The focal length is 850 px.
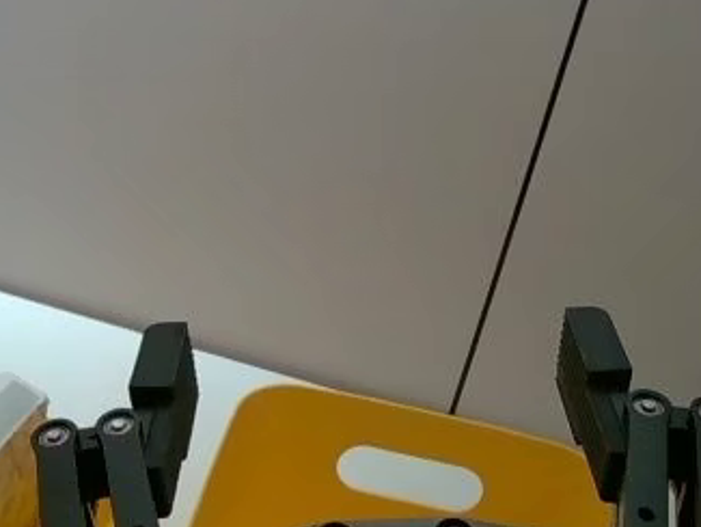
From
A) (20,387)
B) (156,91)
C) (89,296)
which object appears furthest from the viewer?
(89,296)

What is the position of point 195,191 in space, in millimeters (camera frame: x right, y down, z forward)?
(-113, -53, 616)

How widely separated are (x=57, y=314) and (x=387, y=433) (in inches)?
12.66

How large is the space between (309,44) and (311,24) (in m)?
0.013

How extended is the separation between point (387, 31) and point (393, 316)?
209mm

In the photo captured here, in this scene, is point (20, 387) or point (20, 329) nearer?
point (20, 387)

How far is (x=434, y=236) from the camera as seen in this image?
59.3 centimetres

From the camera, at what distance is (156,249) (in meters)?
0.645

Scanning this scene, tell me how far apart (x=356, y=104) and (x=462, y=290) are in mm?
153

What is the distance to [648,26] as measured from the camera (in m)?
0.495

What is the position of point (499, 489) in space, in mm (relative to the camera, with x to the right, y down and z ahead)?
(84, 127, 480)

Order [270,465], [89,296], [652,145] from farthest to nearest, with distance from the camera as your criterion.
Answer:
[89,296] → [652,145] → [270,465]

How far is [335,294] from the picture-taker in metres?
0.632

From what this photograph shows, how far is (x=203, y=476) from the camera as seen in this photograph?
551 mm

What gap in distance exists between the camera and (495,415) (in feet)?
2.144

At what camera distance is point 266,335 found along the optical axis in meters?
0.662

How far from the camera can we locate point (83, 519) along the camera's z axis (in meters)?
0.143

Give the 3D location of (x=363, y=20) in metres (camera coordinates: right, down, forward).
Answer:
(0.008, -0.153, 0.534)

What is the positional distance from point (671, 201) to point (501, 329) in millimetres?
150

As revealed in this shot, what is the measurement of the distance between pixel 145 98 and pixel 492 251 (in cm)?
26.4

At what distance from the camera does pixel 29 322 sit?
0.645m

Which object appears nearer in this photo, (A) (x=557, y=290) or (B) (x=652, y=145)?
(B) (x=652, y=145)
